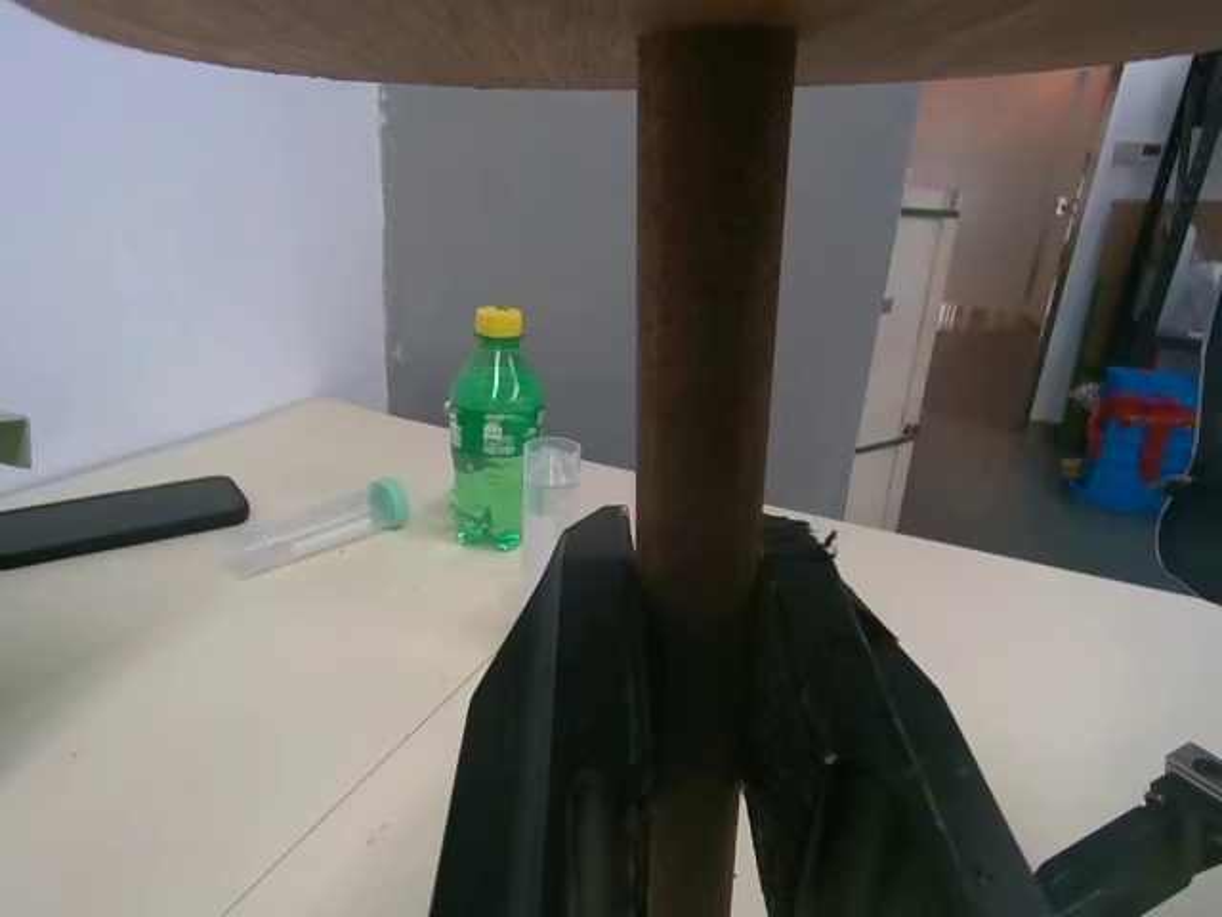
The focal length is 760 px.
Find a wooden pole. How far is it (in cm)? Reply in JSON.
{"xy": [715, 86], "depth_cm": 6.4}
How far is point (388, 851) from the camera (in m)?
0.29
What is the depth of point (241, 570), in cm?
47.3
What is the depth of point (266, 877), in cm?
27.5
